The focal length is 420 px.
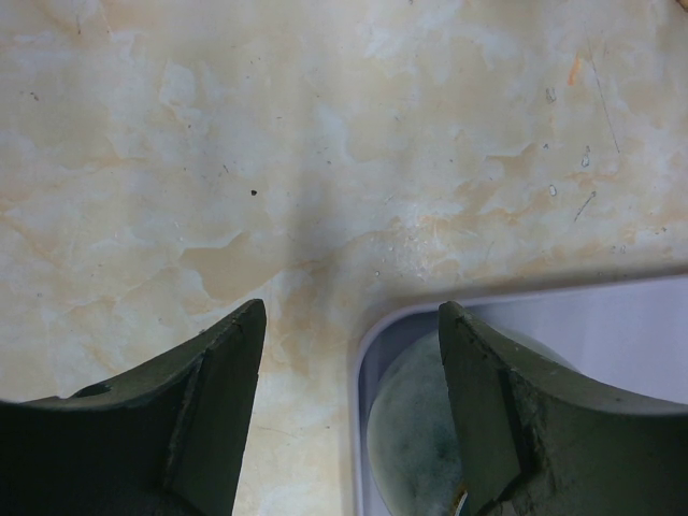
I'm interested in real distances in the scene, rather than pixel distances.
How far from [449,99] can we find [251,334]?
143 mm

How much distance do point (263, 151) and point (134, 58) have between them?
0.061m

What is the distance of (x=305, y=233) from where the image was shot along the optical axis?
0.193m

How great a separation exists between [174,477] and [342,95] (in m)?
0.161

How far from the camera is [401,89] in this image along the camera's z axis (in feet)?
0.629

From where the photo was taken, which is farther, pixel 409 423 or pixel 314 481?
pixel 314 481

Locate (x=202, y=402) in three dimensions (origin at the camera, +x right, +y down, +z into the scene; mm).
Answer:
(-32, 31, 90)

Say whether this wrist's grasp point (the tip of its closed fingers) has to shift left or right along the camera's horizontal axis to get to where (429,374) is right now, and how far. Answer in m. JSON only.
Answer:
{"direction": "right", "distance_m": 0.030}

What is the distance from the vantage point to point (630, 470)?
0.169ft

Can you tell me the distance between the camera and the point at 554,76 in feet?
0.678

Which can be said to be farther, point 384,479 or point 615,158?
point 615,158

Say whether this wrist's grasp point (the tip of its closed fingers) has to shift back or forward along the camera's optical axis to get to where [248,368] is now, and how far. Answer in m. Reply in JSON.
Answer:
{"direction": "back", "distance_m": 0.020}

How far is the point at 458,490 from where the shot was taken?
0.435 feet

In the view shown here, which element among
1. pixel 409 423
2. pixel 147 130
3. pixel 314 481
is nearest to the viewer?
pixel 409 423

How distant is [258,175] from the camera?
18.5 centimetres

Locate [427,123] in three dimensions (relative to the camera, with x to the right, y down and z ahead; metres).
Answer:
(0.037, -0.064, 0.197)

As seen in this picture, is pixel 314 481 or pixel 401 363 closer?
pixel 401 363

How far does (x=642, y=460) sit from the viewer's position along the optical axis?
0.162ft

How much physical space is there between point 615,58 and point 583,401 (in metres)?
0.217

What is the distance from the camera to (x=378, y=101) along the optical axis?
0.191 m

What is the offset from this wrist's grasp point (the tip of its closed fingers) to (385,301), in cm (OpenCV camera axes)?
(1.7, 0.2, 5.7)

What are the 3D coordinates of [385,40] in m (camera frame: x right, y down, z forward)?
(0.016, -0.098, 0.187)

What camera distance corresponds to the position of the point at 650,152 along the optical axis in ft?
0.739

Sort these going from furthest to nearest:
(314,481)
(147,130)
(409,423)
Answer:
1. (314,481)
2. (147,130)
3. (409,423)

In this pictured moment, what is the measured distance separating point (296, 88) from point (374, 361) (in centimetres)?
13.3

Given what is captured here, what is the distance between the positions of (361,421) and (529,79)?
190mm

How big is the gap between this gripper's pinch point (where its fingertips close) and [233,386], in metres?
0.051
